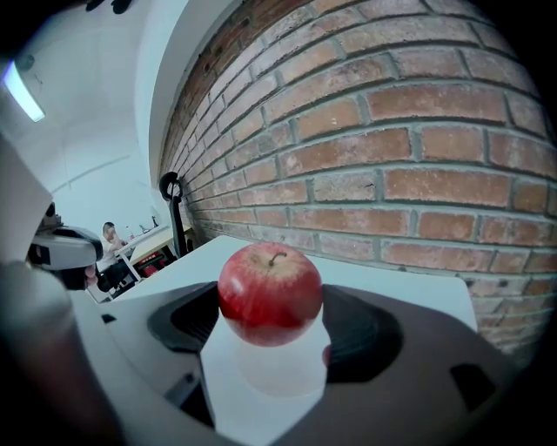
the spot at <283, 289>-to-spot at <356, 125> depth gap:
3.3 inches
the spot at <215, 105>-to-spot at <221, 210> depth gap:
9.1 inches
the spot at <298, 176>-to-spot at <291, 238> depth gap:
3.4 inches
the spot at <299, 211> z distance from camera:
11.3 inches
